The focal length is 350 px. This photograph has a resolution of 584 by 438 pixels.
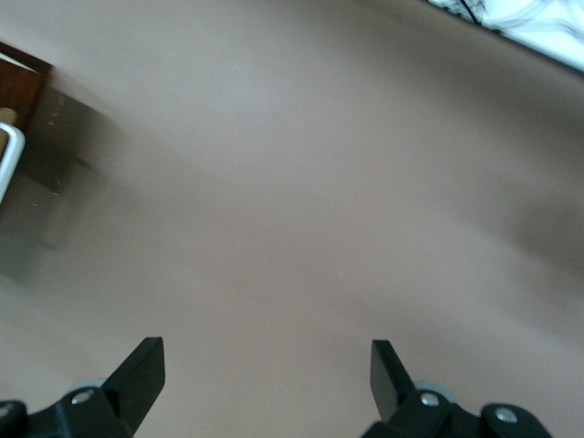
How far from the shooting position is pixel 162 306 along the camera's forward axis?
63.1cm

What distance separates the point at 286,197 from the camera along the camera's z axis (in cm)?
58.5

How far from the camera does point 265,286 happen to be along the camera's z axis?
604mm

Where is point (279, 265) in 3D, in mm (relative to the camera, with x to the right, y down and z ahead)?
(-25, 75, 597)

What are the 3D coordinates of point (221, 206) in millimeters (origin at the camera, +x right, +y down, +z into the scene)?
(-124, -23, 601)

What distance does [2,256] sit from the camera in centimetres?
66.4

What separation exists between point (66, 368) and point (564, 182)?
92.2 centimetres

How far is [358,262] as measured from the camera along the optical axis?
0.580m

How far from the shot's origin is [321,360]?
602 mm

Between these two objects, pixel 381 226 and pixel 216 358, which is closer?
pixel 381 226

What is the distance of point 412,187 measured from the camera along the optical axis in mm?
558

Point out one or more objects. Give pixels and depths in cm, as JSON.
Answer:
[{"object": "handle", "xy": [7, 164], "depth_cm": 49.3}, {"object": "box", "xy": [20, 87], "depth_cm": 55.4}]

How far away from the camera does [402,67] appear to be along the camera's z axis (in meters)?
0.545

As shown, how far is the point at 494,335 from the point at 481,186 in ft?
0.786

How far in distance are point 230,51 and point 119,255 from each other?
0.405 meters

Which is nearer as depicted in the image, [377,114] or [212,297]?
[377,114]

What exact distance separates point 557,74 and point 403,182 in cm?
27.0

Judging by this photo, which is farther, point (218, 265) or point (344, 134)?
point (218, 265)
